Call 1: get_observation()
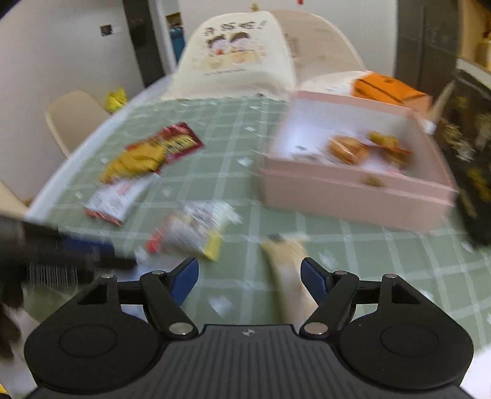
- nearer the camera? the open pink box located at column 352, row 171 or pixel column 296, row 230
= open pink box located at column 352, row 171
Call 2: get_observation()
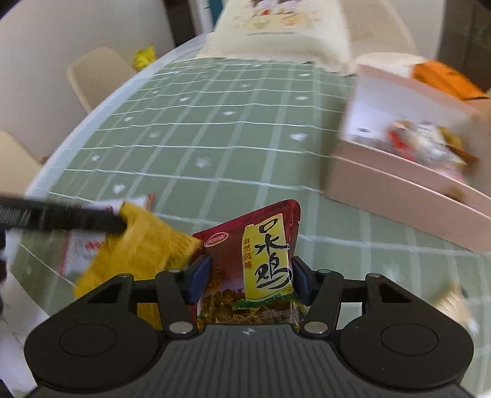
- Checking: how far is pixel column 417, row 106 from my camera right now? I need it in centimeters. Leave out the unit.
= 23.9
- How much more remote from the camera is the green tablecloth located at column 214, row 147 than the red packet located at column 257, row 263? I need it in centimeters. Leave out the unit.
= 13.9
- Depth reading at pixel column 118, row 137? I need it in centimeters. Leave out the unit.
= 31.2
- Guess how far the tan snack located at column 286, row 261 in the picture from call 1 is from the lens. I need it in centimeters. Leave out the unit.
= 20.2
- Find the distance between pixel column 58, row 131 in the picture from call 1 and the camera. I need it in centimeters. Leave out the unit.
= 81.9
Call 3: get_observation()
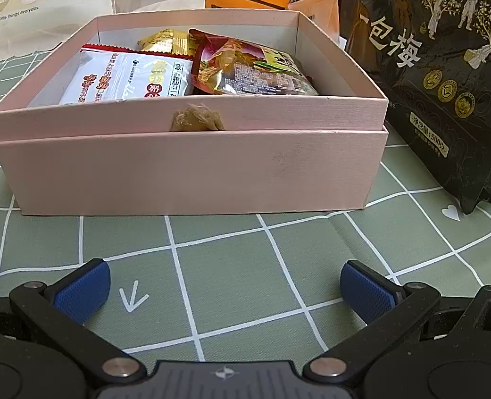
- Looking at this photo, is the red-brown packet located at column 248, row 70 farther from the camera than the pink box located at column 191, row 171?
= Yes
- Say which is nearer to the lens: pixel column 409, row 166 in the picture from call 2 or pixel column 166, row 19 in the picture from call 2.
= pixel column 409, row 166 in the picture from call 2
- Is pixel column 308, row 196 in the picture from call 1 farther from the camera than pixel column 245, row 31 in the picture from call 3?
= No
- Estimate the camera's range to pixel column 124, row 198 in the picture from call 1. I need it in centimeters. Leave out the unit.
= 27.1
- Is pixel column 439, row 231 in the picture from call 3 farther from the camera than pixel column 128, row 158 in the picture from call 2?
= No
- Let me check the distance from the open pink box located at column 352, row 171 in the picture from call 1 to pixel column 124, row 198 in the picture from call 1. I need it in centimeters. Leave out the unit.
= 26.9
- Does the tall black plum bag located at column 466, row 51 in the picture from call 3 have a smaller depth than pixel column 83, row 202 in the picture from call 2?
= Yes
